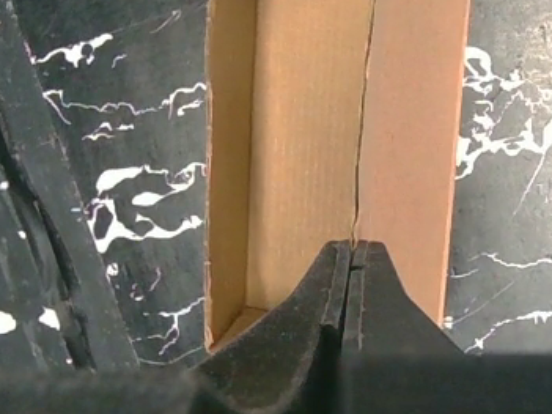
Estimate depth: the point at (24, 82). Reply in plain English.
Close to 0.363 m.
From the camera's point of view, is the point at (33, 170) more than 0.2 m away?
yep
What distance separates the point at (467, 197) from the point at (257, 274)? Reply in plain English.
About 0.108 m, straight-line.
